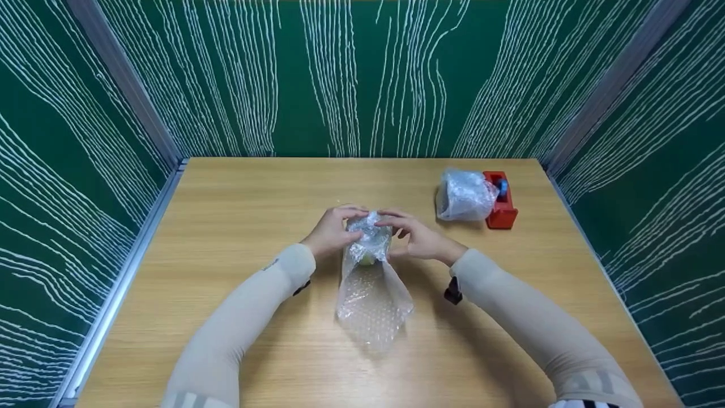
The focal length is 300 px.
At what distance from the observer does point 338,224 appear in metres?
0.594

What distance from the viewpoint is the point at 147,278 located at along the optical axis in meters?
0.696

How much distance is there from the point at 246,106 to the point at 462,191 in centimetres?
60.8

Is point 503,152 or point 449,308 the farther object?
point 503,152

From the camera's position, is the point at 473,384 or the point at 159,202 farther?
the point at 159,202

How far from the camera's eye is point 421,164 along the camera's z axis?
928 mm

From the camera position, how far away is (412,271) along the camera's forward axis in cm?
69.2

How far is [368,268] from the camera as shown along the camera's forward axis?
2.317 ft

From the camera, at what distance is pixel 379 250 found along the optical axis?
0.592 metres

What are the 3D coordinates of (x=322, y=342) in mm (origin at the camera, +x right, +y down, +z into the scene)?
(-52, 272, 599)

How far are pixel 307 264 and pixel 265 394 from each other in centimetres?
24.6

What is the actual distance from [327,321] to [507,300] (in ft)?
1.140

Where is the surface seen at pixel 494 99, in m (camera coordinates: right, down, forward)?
(0.392, -0.286, 0.801)

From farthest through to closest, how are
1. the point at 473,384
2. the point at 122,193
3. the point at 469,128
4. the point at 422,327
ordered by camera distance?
the point at 469,128
the point at 122,193
the point at 422,327
the point at 473,384

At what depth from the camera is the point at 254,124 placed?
866mm

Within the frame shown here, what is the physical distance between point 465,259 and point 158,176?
0.907m

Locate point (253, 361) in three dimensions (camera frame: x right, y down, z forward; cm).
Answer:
(-18.4, 30.1, 57.9)

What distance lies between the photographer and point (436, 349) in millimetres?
599

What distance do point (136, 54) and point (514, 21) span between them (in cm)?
86.9

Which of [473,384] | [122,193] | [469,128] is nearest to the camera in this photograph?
[473,384]

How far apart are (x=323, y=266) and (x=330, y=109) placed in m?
0.424

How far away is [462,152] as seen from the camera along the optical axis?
94.5cm

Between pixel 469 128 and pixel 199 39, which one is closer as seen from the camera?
pixel 199 39
